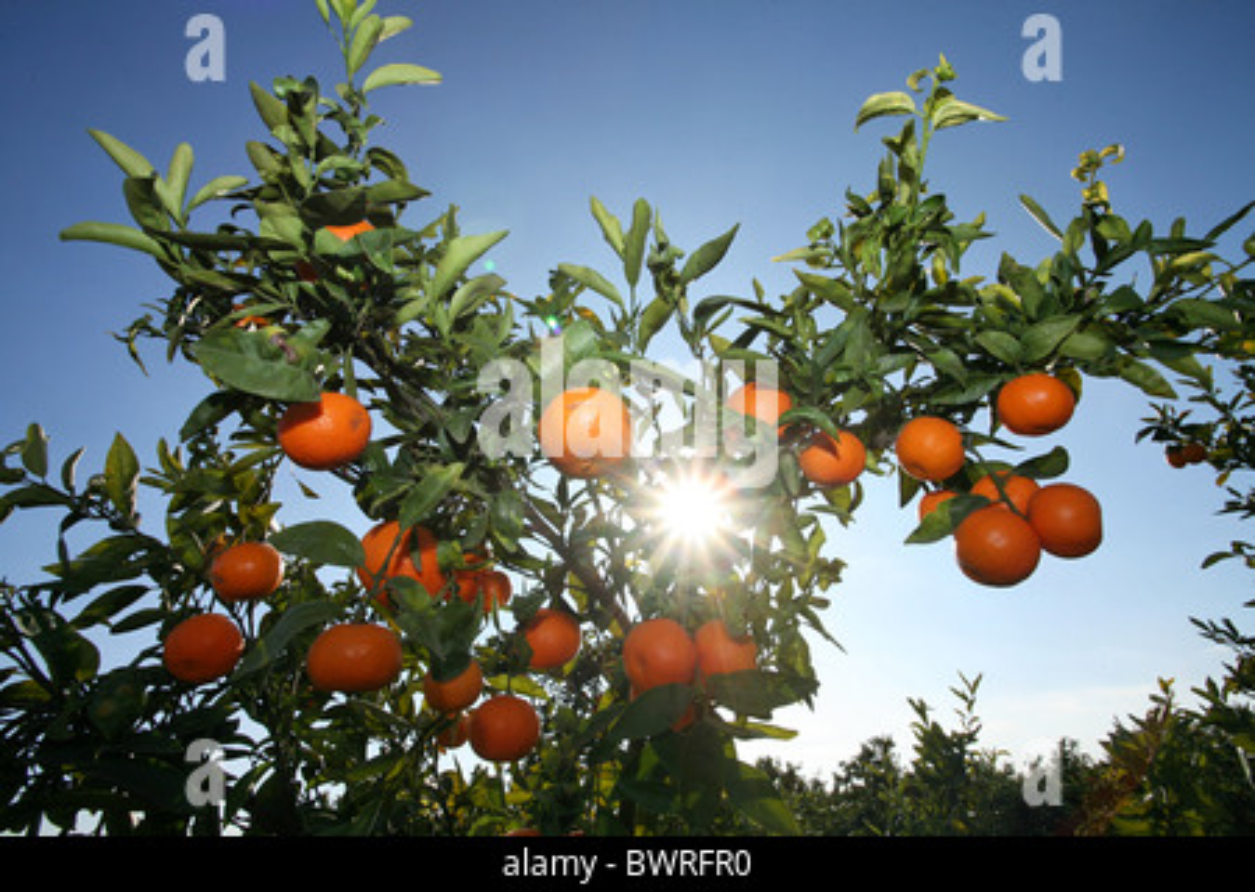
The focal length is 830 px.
Question: the ripe orange near x=355, y=659, width
Roughly is fine. Spell it out.
Answer: seven centimetres

Question: How far are the ripe orange near x=355, y=659 and the green leaf near x=255, y=366 from each other? Roughly is fine. Spell it out.
Answer: twenty-one centimetres

Question: How do the ripe orange near x=355, y=659 and the green leaf near x=255, y=366 compare, which is closer to the camera?
Answer: the green leaf

